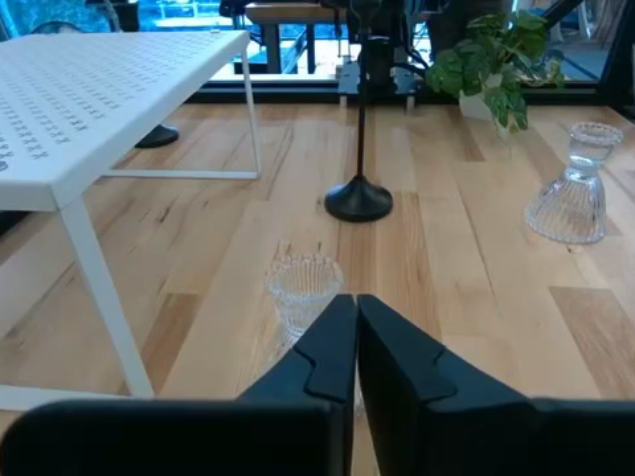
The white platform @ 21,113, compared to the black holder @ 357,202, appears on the left side in the image.
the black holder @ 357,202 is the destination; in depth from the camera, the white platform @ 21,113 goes farther
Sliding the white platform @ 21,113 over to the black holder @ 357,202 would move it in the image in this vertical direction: down.
